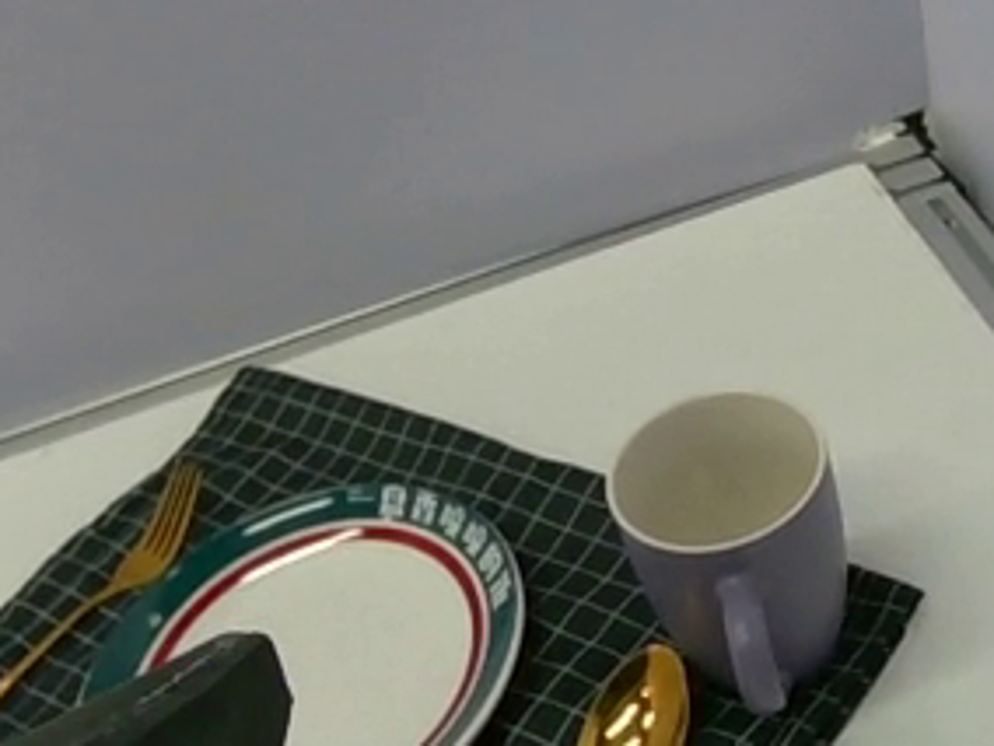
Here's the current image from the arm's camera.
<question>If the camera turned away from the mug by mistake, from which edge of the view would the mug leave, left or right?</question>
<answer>Right.</answer>
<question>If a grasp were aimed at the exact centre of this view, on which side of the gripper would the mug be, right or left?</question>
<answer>Right.</answer>
